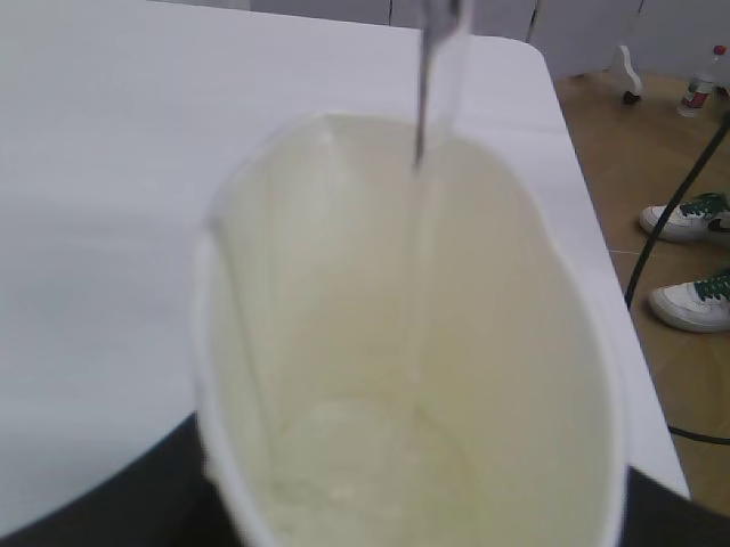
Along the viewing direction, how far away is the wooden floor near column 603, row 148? 160.5 cm
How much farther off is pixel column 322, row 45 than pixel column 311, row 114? 7.3 cm
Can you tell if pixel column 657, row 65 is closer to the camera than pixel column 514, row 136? No
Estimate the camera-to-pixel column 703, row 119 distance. 175.3 cm
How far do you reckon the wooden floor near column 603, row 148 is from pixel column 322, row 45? 138.0 cm
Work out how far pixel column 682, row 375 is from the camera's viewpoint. 106.4 cm
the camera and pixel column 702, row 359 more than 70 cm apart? Yes
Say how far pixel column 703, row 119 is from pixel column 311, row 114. 179.5 cm
